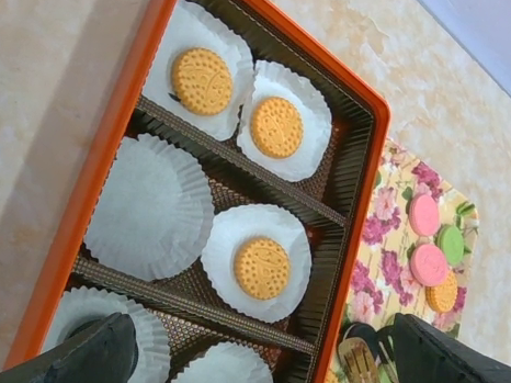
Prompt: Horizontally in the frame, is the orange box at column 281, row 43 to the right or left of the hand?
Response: Right

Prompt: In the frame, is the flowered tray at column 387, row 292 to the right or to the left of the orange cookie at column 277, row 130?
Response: Right

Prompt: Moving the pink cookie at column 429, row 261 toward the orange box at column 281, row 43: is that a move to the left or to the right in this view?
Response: Left

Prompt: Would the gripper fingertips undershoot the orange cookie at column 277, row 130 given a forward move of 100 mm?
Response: Yes

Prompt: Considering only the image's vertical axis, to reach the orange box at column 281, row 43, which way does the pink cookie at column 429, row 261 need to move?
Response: Up

